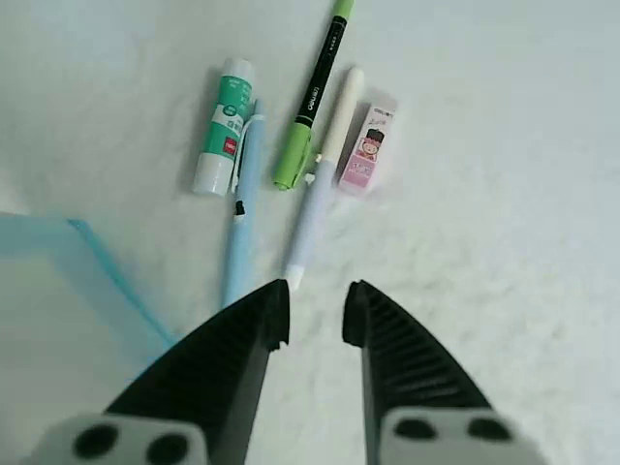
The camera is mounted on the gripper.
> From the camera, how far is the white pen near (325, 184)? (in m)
0.294 meters.
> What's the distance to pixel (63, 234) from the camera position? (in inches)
11.2 inches.
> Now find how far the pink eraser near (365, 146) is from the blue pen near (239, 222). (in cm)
9.9 centimeters.
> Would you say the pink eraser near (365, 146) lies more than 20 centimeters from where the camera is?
Yes.
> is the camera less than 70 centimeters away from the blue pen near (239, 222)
Yes.
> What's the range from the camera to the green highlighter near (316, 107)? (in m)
0.299 meters.
